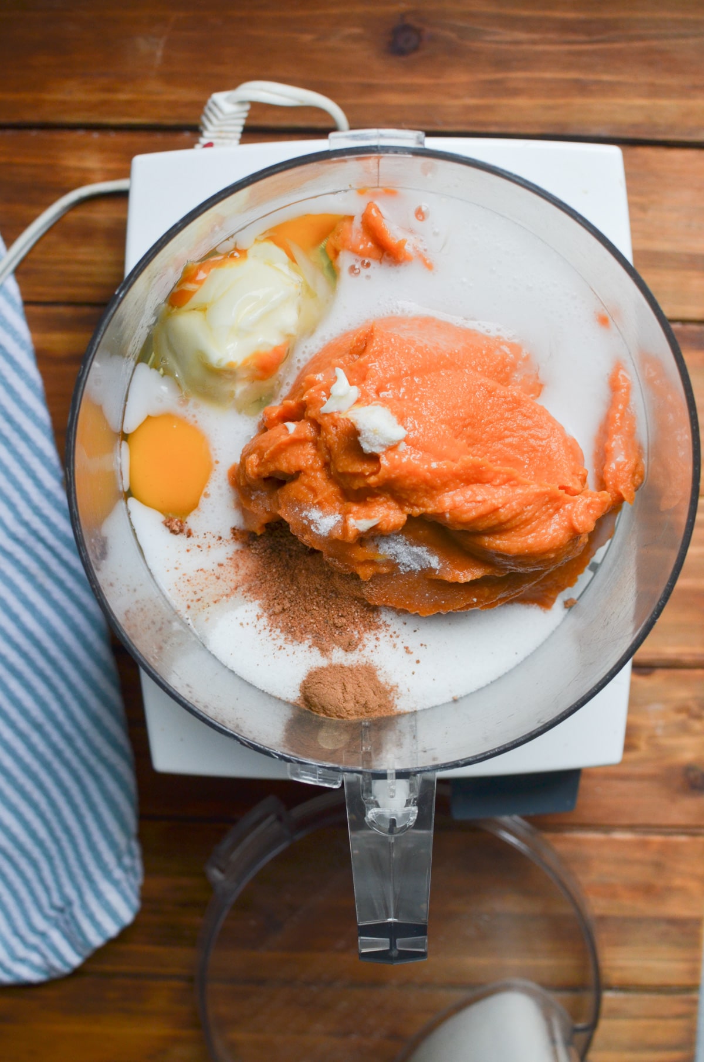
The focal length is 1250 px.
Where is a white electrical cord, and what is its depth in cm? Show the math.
Position in the image: (256, 91)
Edges: (201, 119), (327, 96)
Span in pixels = sqrt((327 - 201)^2 + (119 - 96)^2) = 128 px
Actual span ≈ 5.2 cm
Depth = focal length * actual span / span in pixels = 1250 * 5.2 / 128 = 50.8 cm
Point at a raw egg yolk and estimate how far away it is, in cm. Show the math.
Position in the image: (168, 464)
Edges: (163, 414), (176, 515)
Span in pixels = sqrt((176 - 163)^2 + (515 - 414)^2) = 102 px
Actual span ≈ 3.8 cm
Depth = focal length * actual span / span in pixels = 1250 * 3.8 / 102 = 46.6 cm
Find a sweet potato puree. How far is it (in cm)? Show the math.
Position in the image: (440, 473)
Edges: (255, 438), (632, 498)
Span in pixels = sqrt((632 - 255)^2 + (498 - 438)^2) = 382 px
Actual span ≈ 13.6 cm
Depth = focal length * actual span / span in pixels = 1250 * 13.6 / 382 = 44.5 cm
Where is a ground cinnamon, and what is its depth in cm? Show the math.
Position in the image: (304, 593)
Edges: (236, 533), (362, 639)
Span in pixels = sqrt((362 - 236)^2 + (639 - 533)^2) = 165 px
Actual span ≈ 6.2 cm
Depth = focal length * actual span / span in pixels = 1250 * 6.2 / 165 = 47.0 cm
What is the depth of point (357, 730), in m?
0.472
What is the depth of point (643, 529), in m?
0.471
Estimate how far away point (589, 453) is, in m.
0.476
